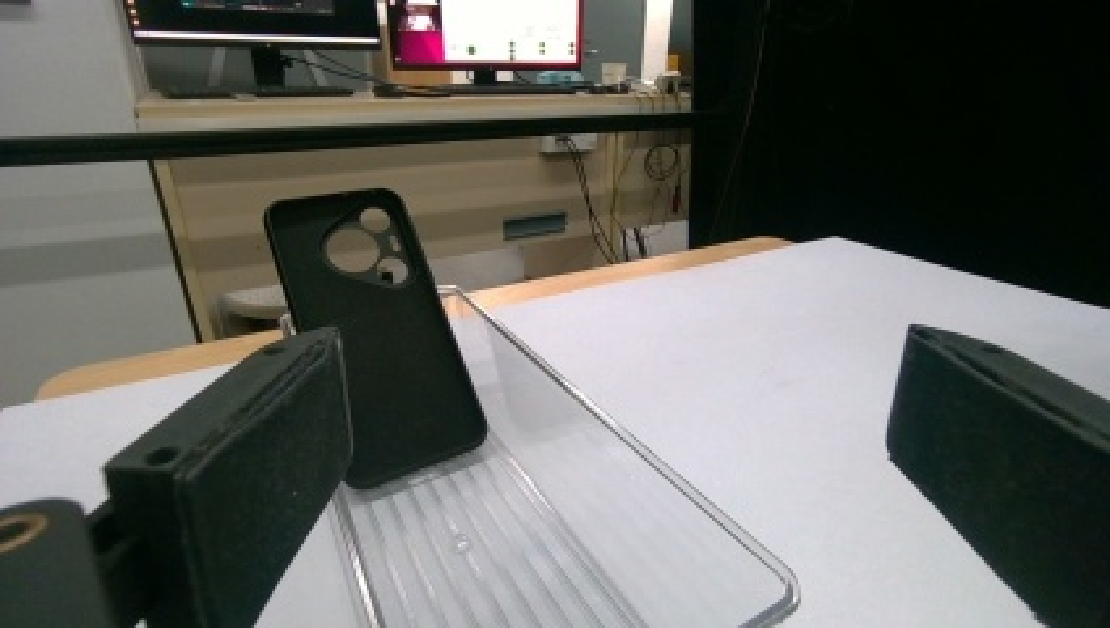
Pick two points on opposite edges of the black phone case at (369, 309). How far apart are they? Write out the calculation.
True span: about 16.6 cm
Edge pixels: (331, 193), (421, 467)
Span in the image = sqrt((421 - 331)^2 + (467 - 193)^2) = 288 px
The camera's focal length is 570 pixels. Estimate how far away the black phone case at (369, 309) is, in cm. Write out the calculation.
Depth = focal length * true span / span in the image = 570 * 16.6 / 288 = 32.9 cm
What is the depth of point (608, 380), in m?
0.386
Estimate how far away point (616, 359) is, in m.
0.412
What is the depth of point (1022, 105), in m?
1.047
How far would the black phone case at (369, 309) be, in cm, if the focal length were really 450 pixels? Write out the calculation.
Depth = focal length * true span / span in the image = 450 * 16.6 / 288 = 25.9 cm
